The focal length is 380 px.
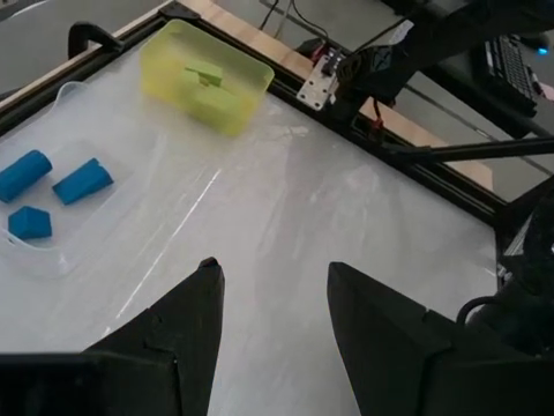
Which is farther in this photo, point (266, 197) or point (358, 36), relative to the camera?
point (358, 36)

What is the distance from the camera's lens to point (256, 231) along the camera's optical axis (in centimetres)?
49.6

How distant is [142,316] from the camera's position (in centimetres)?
6.9

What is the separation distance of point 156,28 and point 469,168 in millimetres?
649

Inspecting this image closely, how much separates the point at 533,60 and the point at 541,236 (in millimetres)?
1009

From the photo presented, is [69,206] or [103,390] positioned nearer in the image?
[103,390]

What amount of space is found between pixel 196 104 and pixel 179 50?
11.1 cm

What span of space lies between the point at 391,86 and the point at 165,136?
35.7cm

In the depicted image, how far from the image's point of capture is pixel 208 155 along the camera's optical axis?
0.537 meters

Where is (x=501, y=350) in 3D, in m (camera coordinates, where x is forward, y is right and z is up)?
(0.063, 0.036, -0.023)

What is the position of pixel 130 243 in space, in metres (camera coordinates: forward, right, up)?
(0.417, -0.168, -0.041)

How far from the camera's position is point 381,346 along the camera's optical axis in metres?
0.075

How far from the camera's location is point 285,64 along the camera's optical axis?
74.0cm

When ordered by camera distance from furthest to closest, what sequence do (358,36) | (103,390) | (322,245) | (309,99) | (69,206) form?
(358,36) → (309,99) → (322,245) → (69,206) → (103,390)

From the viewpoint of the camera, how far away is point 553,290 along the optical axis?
1.033ft

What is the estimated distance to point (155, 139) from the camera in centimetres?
51.5

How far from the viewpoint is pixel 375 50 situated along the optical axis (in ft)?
1.945

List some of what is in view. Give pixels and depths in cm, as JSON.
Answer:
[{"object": "yellow tray", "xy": [206, 75], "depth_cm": 59.3}]
